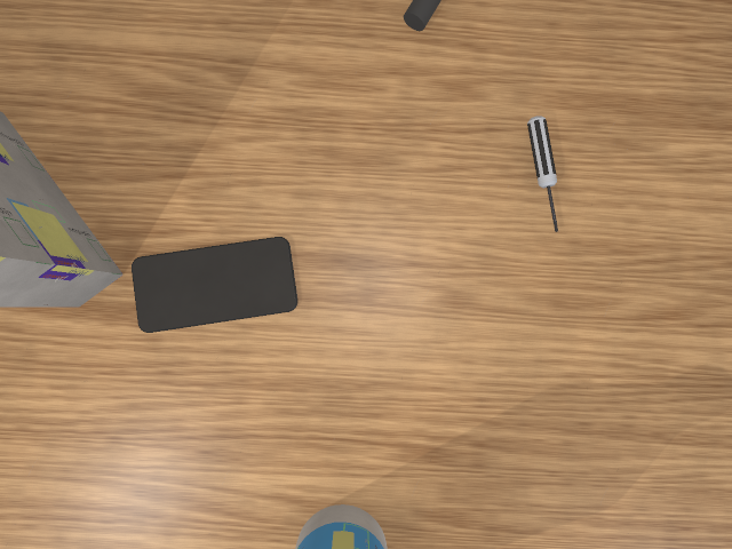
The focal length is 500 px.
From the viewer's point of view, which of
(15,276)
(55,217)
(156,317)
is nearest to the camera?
(15,276)

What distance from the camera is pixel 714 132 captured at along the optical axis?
0.520 m

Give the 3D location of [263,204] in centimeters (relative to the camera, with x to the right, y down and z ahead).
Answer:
(-10.3, -7.1, 50.5)

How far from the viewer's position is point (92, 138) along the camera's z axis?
505 mm

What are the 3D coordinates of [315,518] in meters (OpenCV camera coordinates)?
(-0.048, 0.230, 0.472)

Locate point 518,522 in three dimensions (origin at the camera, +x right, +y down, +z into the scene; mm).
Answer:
(149, 242, 489)

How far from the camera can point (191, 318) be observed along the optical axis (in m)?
0.487

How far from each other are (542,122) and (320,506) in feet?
1.428

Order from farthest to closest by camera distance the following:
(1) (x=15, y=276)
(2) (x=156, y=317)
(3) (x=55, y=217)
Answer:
(2) (x=156, y=317), (3) (x=55, y=217), (1) (x=15, y=276)

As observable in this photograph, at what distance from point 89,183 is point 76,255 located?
0.110 metres

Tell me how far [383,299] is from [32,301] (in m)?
0.305

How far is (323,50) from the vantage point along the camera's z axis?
20.34 inches

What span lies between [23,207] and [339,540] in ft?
1.218

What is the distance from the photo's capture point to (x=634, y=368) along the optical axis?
1.646ft

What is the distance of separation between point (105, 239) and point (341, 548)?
0.362 m

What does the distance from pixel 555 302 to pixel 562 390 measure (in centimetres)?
8.8

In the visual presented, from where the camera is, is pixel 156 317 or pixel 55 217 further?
pixel 156 317

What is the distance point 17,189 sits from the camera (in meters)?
0.414

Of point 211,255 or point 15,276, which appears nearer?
point 15,276

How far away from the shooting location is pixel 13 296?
1.256 feet

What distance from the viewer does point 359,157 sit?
510mm

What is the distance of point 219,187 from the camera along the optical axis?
50.5cm
